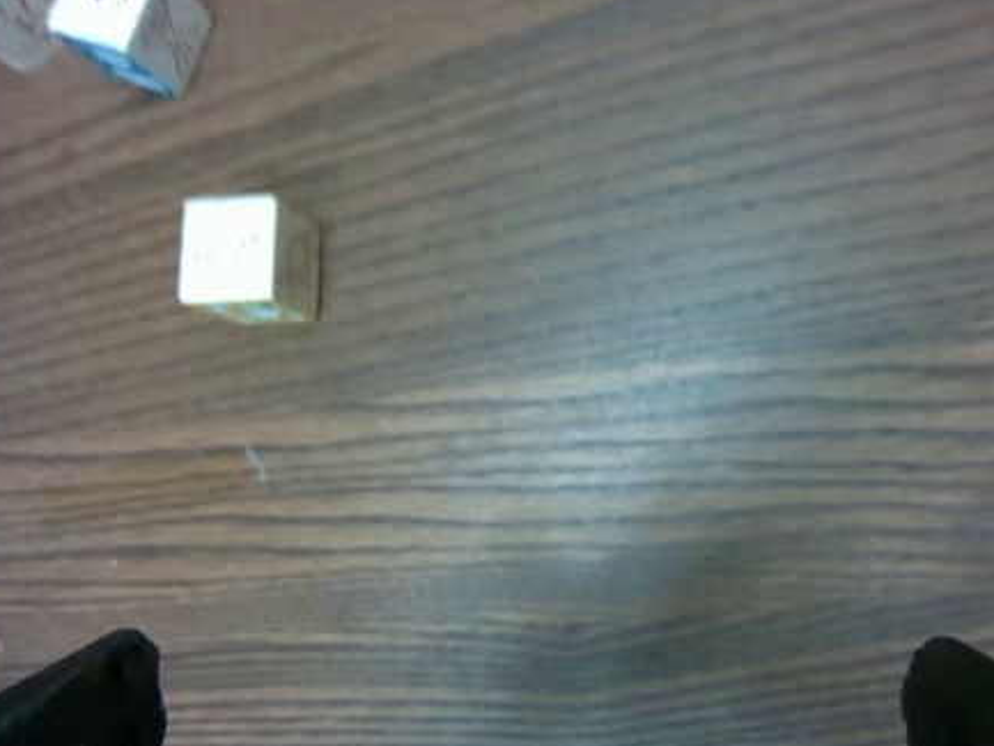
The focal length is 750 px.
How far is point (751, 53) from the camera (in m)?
0.23
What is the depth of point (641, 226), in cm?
22.6
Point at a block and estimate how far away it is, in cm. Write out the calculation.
Location: (249, 242)
Edge pixels: (182, 258), (317, 258)
Apparent size = 317 - 182 = 135 px
Actual size ≈ 3.8 cm
Distance = focal length · actual size / apparent size = 750 · 3.8 / 135 = 21.1 cm
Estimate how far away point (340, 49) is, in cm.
24.8
